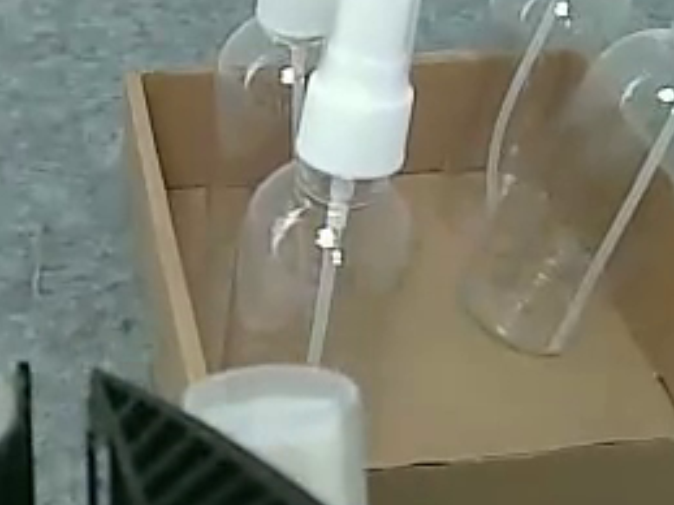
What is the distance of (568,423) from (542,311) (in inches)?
1.48

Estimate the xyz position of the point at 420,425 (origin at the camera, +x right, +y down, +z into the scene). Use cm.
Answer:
(2.3, 4.9, 34.1)

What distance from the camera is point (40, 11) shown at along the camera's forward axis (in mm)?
460

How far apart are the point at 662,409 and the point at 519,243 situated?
0.212 ft

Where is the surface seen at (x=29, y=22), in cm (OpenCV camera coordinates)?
(-12.2, -9.2, 45.5)

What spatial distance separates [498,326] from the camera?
368mm

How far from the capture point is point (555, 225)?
385mm

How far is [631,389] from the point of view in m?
0.361

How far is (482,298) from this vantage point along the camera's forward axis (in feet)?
1.229

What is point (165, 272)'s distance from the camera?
319mm

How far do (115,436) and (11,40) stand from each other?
36.2 centimetres

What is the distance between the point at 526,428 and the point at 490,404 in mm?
12

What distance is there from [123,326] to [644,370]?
15.5 centimetres

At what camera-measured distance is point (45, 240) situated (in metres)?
0.371

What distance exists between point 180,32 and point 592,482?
254 millimetres

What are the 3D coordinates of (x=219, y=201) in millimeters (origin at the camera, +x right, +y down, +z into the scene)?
(-39, -17, 395)

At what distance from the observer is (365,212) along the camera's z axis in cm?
27.6

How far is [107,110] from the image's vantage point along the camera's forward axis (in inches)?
16.66
